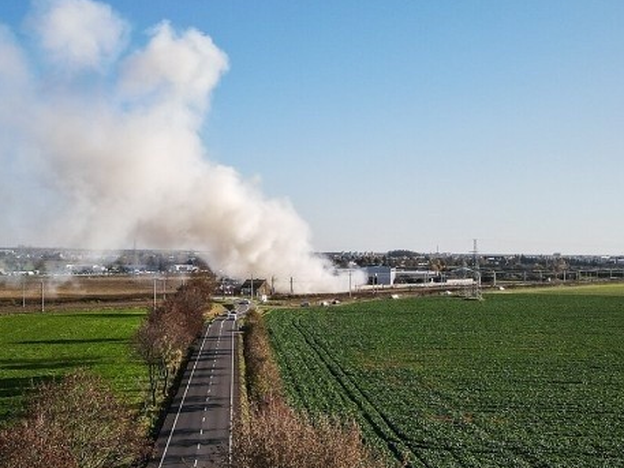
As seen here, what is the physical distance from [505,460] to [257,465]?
20.8 metres

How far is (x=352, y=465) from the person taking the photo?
22800 millimetres

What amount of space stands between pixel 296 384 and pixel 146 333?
14326mm

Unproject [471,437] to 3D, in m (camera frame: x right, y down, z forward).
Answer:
(10.08, 13.03, 44.29)

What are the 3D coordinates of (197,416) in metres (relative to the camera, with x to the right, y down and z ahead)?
(-8.13, 12.93, 47.51)

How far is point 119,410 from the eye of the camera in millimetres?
31676

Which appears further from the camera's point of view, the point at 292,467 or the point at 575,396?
the point at 575,396

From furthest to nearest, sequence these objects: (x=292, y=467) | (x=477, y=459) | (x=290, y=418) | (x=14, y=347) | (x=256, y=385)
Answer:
(x=14, y=347) > (x=256, y=385) > (x=477, y=459) > (x=290, y=418) > (x=292, y=467)

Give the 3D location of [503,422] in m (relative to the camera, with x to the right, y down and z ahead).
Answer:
(13.14, 13.13, 48.31)

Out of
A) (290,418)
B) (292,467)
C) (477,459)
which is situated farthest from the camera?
(477,459)

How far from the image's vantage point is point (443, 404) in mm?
53494

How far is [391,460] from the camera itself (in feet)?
127

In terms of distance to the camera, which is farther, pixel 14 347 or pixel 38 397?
pixel 14 347

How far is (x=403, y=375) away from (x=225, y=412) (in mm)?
22025

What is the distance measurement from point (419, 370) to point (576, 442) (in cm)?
2486

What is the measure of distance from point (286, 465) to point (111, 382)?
124 ft

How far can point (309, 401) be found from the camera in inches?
2097

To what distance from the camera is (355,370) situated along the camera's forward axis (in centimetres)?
6751

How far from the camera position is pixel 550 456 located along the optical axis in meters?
40.7

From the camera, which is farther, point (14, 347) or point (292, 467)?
point (14, 347)

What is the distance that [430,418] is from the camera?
49184 mm

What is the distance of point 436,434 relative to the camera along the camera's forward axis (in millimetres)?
44675

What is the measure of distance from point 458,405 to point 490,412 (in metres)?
2.90
